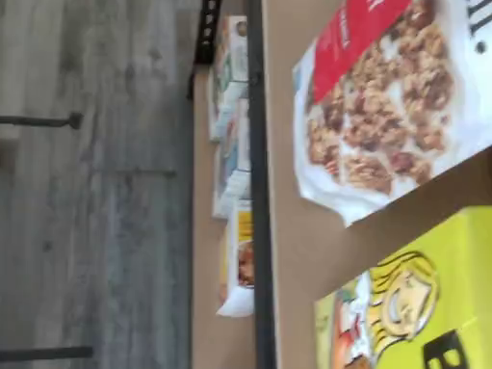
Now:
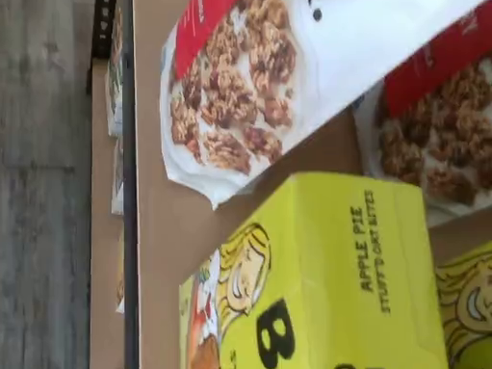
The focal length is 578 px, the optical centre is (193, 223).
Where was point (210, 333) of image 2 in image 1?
[360, 354]
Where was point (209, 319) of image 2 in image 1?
[358, 339]
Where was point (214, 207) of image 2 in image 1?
[347, 224]
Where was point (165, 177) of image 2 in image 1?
[296, 195]
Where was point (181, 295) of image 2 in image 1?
[318, 311]
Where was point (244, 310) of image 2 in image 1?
[405, 336]
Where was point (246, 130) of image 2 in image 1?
[392, 153]
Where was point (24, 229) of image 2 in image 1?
[130, 232]
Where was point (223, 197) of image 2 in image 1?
[359, 216]
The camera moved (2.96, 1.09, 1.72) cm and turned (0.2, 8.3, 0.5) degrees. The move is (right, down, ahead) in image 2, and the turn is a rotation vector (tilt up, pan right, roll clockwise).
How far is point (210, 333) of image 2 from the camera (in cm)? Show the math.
In image 1: (360, 354)
Lens distortion: small
Corrected for the turn = (360, 354) rotated by (-0.2, -8.3, -0.5) degrees = (274, 351)
Disparity in x = 274 - 210 = 64 px
Pixels from centre = 274 - 193 = 81 px
Depth = (focal length * move right - pixels from centre * move ahead) / disparity = (578 * 2.96 - 81 * 1.72) / 64 = (1710.88 - 139.32) / 64 = 1571.56 / 64 = 24.6 cm
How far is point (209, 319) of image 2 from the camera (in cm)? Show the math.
In image 1: (358, 339)
Lens distortion: small
Corrected for the turn = (358, 339) rotated by (-0.2, -8.3, -0.5) degrees = (272, 337)
Disparity in x = 272 - 209 = 63 px
Pixels from centre = 272 - 193 = 79 px
Depth = (focal length * move right - pixels from centre * move ahead) / disparity = (578 * 2.96 - 79 * 1.72) / 63 = (1710.88 - 135.88) / 63 = 1575 / 63 = 25.0 cm
